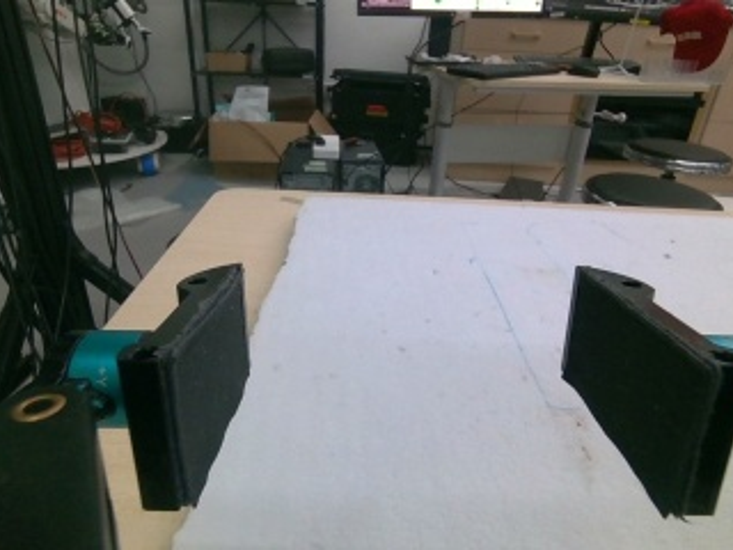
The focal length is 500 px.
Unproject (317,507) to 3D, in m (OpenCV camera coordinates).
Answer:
(-0.017, 0.079, 0.168)

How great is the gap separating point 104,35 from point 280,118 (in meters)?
0.929

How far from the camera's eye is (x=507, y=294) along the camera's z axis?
303 mm

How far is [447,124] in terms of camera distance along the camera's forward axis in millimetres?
1846

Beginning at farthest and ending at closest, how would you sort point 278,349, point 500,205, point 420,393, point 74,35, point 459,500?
point 74,35 → point 500,205 → point 278,349 → point 420,393 → point 459,500

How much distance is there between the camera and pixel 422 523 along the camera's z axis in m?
0.165

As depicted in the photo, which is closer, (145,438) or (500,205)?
(145,438)

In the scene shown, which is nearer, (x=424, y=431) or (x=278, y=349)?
(x=424, y=431)

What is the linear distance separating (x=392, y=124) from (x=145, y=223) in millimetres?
1476

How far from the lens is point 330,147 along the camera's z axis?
5.529ft

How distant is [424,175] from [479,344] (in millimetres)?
2713

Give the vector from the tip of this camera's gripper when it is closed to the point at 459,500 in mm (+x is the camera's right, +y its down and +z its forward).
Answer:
(24, 71, 59)

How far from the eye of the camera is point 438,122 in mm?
1856

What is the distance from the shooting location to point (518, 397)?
221 millimetres

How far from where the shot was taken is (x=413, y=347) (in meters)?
0.251

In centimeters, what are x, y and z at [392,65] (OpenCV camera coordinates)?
(16.1, -129.0, 305.5)

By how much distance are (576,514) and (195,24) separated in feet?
11.269

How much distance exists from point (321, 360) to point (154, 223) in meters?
2.040

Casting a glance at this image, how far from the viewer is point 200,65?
297.2 cm

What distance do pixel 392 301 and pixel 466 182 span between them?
2529 mm

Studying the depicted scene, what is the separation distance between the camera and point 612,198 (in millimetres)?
1227

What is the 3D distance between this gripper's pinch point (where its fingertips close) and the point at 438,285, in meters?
0.200

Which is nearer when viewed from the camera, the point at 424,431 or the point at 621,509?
the point at 621,509

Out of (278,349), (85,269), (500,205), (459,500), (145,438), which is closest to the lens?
(145,438)

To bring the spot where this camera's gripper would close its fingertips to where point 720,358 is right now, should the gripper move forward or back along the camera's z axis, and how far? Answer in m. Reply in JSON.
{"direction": "back", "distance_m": 0.043}

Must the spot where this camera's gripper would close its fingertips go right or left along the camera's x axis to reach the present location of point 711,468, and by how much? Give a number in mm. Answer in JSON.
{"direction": "right", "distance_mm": 42}

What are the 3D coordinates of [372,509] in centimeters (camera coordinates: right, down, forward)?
(0.2, 8.0, 16.8)
